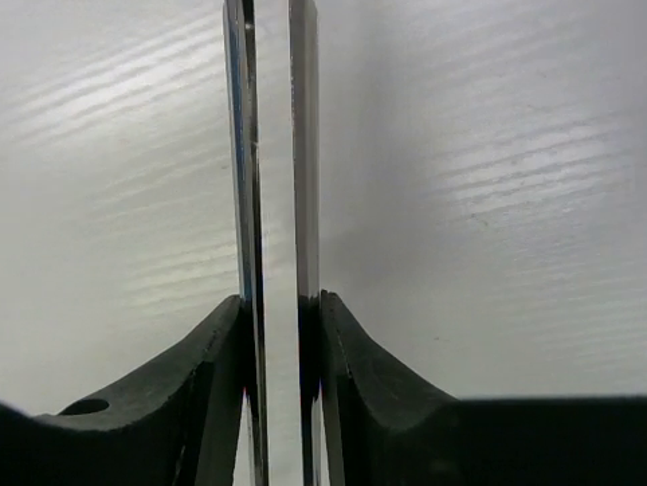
Q: So how far away from us is the surface at 289,380 in this picture?
A: around 20.0 cm
Q: How much extra depth does the surface at 144,305 have over the surface at 251,86?
A: around 3.2 cm
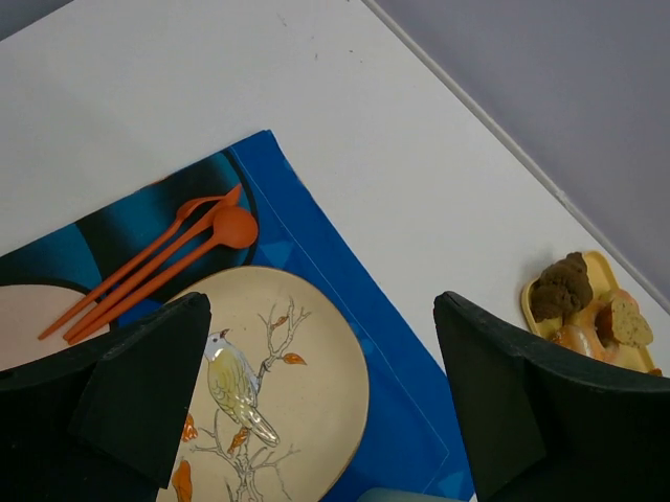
Q: So how far away from us is the surface at 610,133 in this picture?
A: around 55.4 cm
